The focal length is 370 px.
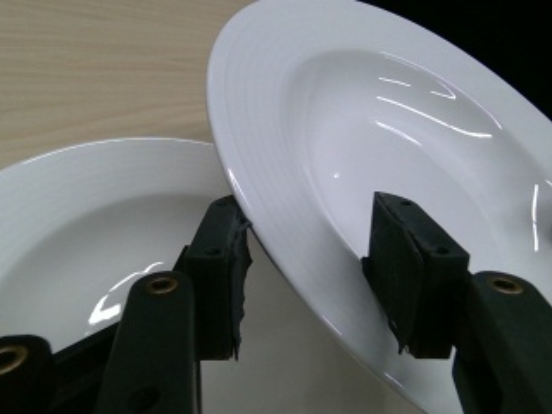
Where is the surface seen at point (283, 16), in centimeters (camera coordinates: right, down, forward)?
(0.3, -8.2, 16.1)

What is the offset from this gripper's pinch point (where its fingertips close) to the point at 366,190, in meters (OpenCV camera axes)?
(0.029, -0.014, 0.053)

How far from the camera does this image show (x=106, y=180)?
0.165 meters

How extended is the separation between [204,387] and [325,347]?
0.062m

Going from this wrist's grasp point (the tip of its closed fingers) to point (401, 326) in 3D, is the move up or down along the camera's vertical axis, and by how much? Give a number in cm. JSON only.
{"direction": "down", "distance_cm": 2.0}

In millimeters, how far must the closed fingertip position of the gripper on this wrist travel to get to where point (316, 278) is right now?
23

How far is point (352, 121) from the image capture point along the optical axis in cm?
18.1

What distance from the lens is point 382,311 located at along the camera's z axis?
0.306 ft

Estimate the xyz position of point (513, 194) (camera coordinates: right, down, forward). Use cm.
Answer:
(12.5, -0.7, 19.5)

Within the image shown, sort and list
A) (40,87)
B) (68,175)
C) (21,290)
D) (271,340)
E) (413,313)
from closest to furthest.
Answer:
(413,313) → (21,290) → (68,175) → (271,340) → (40,87)

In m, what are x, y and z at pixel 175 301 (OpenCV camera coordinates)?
(-0.018, 0.017, 0.066)

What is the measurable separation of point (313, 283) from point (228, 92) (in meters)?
0.061

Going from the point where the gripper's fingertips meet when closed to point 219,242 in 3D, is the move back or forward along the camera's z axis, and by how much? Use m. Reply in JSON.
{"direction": "back", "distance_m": 0.034}

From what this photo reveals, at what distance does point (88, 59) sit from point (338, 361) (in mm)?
267

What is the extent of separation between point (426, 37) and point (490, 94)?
0.049 meters

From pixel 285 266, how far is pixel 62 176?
116 mm

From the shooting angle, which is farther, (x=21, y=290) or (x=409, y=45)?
(x=409, y=45)

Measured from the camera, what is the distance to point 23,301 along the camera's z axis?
135 millimetres

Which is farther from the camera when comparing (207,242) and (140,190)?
(140,190)

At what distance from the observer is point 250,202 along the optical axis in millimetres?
93

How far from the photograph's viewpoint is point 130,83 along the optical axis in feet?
0.900

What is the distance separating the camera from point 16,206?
5.56 inches

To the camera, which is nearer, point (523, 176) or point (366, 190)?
point (366, 190)

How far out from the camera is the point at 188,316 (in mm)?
62

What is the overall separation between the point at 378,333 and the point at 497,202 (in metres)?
0.142

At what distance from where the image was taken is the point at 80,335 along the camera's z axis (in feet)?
0.493

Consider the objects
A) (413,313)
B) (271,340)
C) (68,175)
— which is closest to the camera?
(413,313)
